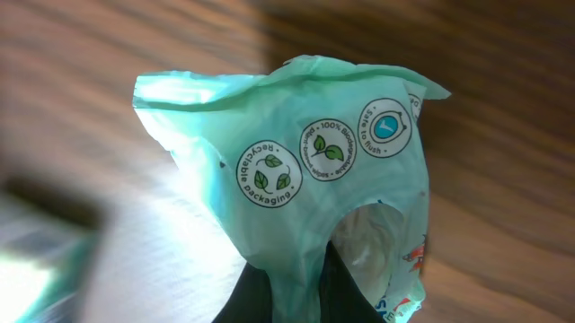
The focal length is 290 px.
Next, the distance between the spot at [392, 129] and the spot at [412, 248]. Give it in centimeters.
4.1 cm
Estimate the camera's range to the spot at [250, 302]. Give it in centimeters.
6.1 cm
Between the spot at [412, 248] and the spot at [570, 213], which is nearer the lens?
the spot at [412, 248]
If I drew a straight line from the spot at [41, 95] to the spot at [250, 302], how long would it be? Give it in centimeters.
11.7 cm
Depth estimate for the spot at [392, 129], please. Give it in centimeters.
7.5 cm
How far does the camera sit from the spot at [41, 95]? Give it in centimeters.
11.4 cm
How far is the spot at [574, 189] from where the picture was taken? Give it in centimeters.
11.3 cm
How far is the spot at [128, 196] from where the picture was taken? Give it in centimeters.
12.5 cm
